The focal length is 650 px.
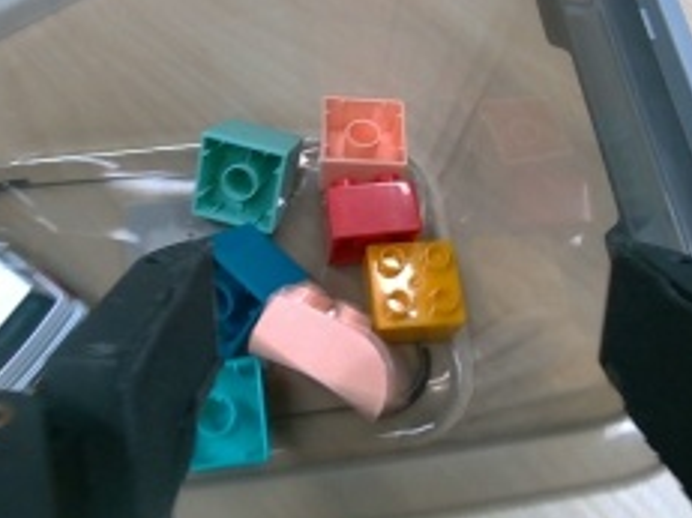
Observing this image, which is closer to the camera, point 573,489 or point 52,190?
point 573,489

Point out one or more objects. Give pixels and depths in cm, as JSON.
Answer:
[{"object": "yellow stud brick", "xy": [414, 288], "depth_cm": 22.8}, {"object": "pale pink rounded brick", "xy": [328, 351], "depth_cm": 20.2}]

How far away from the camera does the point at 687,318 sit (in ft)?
0.25

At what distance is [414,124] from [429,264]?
78 millimetres

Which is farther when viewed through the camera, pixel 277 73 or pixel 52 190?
pixel 277 73

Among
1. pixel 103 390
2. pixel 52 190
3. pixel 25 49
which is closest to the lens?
pixel 103 390

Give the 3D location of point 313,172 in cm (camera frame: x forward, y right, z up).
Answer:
(26.4, -1.3, 3.5)

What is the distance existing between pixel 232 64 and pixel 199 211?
0.267ft

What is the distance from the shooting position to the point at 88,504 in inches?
2.75

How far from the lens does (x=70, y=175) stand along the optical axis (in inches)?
10.11

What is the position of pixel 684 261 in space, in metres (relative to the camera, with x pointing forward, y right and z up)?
(0.089, 0.047, 0.000)

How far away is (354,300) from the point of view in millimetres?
245

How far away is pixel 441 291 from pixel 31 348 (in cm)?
13.6

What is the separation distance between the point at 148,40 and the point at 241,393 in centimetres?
16.8

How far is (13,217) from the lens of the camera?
0.25 metres

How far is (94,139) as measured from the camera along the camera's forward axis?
265 mm

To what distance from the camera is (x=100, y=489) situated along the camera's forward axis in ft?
0.23

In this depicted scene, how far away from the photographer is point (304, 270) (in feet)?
0.74
